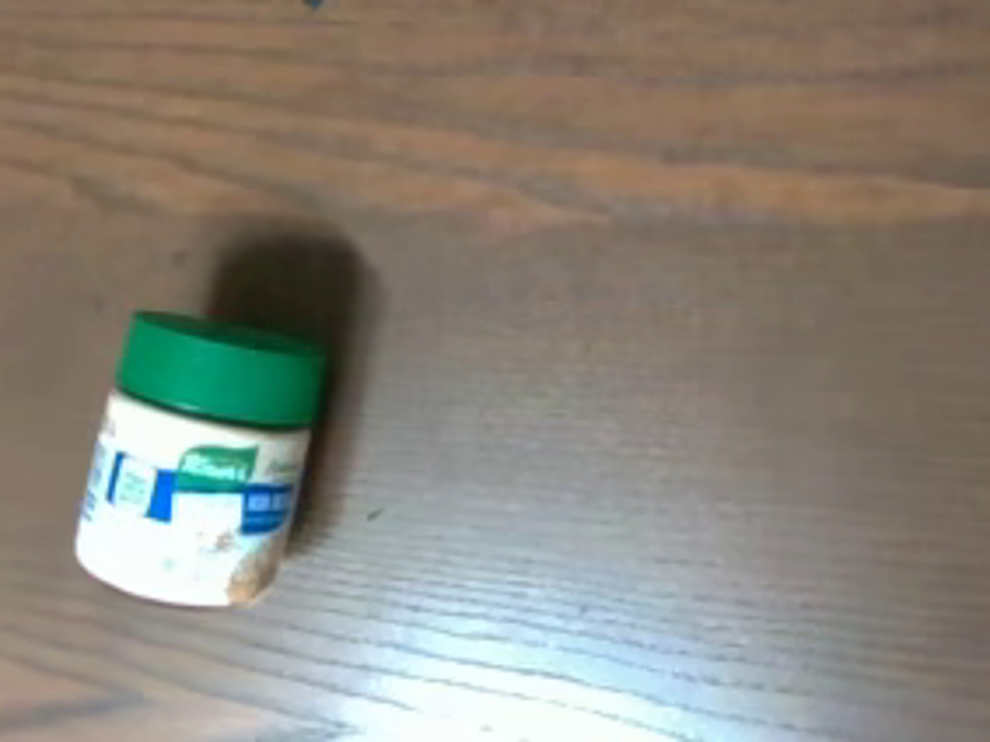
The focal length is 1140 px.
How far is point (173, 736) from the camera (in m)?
0.413
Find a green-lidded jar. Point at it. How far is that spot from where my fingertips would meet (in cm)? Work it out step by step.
Where the fingertips would meet: at (466, 671), depth ≈ 9.5 cm
Green-lidded jar: at (218, 383), depth ≈ 35.0 cm
Forward = object depth - fingertip depth = 35.0 - 9.5 = 25.5 cm
Right of the fingertips ≈ -7.7 cm
Down from the fingertips ≈ 0.5 cm
Distance = √(forward² + right² + down²) = √(25.5² + (-7.7)² + 0.5²) = 26.6 cm
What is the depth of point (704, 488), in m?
0.367
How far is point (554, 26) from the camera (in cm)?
39.2
